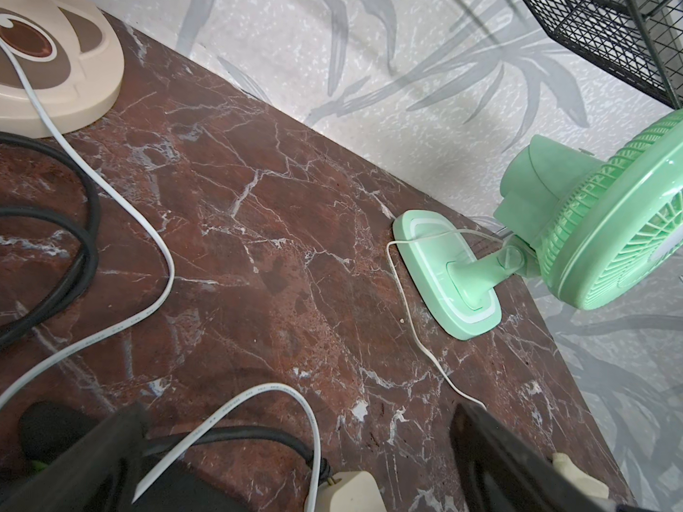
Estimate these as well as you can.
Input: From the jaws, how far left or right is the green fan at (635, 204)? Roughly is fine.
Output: Right: 0.28m
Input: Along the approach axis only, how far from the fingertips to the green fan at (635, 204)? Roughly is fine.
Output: 0.19m
